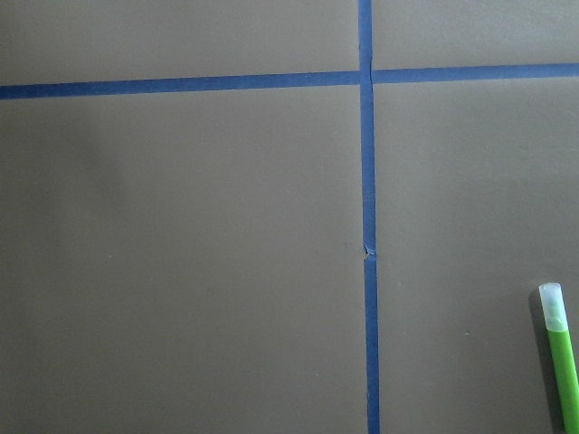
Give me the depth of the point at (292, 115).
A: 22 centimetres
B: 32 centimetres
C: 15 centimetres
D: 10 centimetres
B
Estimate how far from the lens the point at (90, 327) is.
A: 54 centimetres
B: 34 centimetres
B
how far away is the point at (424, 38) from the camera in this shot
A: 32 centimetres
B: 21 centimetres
A
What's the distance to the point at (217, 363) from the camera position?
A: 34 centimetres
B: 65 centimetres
A
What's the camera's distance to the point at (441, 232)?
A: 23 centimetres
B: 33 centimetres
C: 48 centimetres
B
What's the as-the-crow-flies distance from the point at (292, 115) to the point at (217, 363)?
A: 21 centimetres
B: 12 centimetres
A
